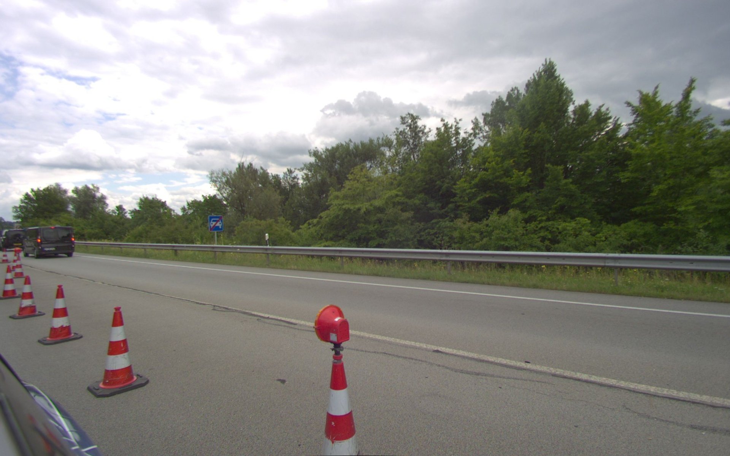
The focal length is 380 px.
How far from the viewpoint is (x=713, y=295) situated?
24.5ft

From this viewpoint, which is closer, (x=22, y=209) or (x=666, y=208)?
(x=666, y=208)

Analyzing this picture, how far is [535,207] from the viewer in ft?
50.0

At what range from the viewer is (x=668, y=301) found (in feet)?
23.1

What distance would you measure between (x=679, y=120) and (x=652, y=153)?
2.55 metres

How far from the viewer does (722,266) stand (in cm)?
737

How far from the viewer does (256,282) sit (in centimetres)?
1094

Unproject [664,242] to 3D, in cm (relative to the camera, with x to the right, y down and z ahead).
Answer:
(1060, 52, 1321)

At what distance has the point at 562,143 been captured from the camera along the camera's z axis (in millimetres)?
17882

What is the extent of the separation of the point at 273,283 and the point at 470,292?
17.4 ft

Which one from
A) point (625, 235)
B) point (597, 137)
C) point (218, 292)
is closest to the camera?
point (218, 292)

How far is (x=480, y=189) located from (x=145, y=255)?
1925 centimetres

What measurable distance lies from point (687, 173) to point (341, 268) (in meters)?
13.6

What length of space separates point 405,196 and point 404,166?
218cm

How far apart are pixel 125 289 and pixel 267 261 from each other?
6014mm

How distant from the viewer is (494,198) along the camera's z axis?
15712 millimetres

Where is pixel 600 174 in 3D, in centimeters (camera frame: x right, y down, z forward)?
(925, -195, 1457)

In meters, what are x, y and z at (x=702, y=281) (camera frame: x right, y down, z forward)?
(8.54, 1.31, 9.43)

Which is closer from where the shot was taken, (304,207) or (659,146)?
(659,146)

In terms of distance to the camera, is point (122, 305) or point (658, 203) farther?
point (658, 203)

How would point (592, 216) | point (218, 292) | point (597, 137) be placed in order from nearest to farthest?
point (218, 292)
point (592, 216)
point (597, 137)

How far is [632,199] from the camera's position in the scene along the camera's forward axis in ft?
49.0

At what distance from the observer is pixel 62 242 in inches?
899
